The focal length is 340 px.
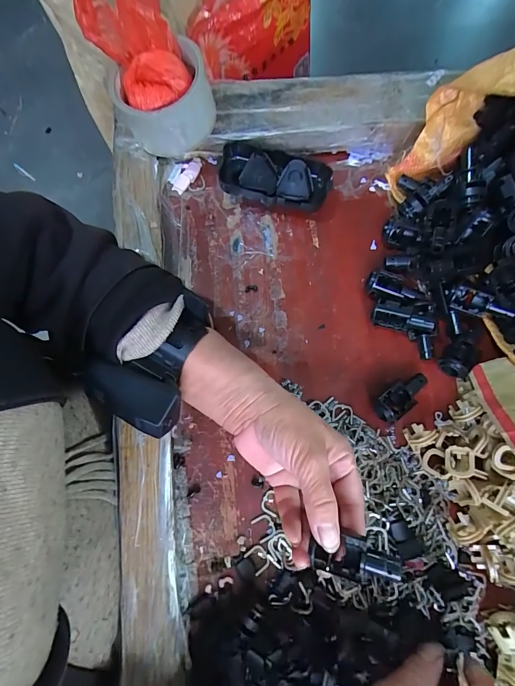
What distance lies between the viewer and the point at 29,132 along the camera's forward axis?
138.8cm

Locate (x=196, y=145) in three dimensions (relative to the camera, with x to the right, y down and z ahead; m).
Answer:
(-0.061, -0.198, 0.345)

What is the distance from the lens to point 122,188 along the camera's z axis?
0.340 metres

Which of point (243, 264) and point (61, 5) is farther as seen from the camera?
point (61, 5)

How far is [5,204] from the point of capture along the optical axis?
21.5cm

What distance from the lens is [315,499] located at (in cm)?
20.6

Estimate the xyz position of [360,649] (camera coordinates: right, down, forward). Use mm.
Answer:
(77, 230, 258)

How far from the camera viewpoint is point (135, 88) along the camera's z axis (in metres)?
0.306

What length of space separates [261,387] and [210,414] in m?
0.046

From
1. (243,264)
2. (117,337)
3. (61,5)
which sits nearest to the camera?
(117,337)

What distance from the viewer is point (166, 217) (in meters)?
0.353

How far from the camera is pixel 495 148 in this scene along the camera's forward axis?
32.4 centimetres

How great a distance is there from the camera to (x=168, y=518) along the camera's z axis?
27.5cm

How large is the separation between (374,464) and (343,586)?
0.316ft

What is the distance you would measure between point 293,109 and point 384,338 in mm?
250

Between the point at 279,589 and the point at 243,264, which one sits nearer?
the point at 279,589

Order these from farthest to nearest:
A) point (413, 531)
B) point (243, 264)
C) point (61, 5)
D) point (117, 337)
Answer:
point (61, 5) → point (243, 264) → point (413, 531) → point (117, 337)

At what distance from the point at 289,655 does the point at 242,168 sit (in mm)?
431

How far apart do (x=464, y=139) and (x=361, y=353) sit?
23.2cm

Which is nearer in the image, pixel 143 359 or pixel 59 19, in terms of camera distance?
pixel 143 359

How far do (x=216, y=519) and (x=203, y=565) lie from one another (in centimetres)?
3.6

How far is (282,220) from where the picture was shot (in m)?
0.365

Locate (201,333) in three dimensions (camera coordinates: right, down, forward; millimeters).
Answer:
(-41, -7, 252)
